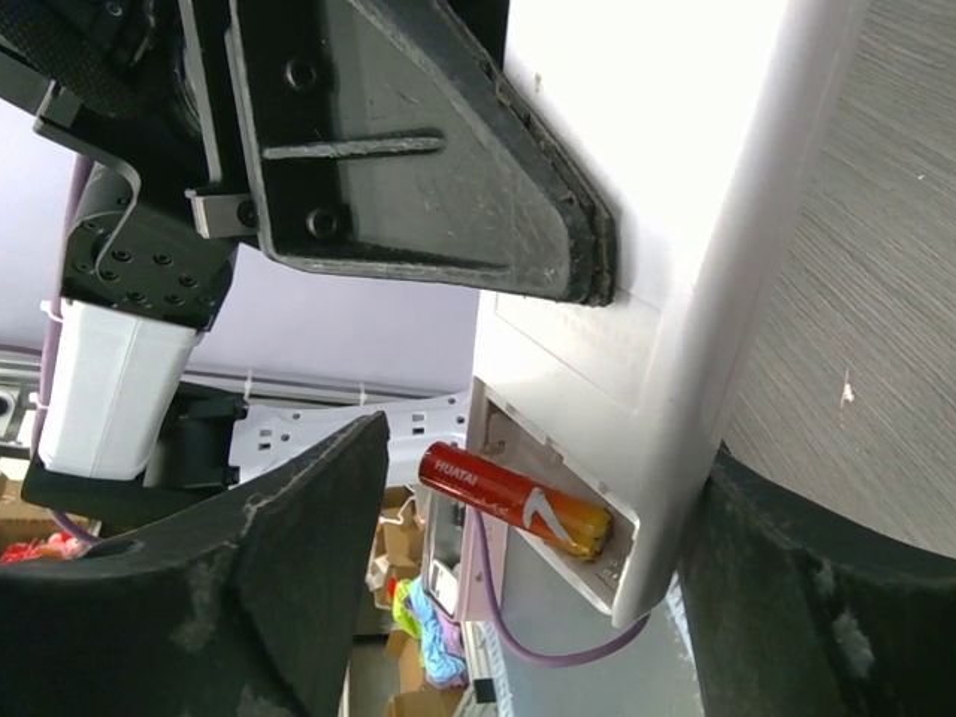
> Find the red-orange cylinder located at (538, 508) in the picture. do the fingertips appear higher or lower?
higher
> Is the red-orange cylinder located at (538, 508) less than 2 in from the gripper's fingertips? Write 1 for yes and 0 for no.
1
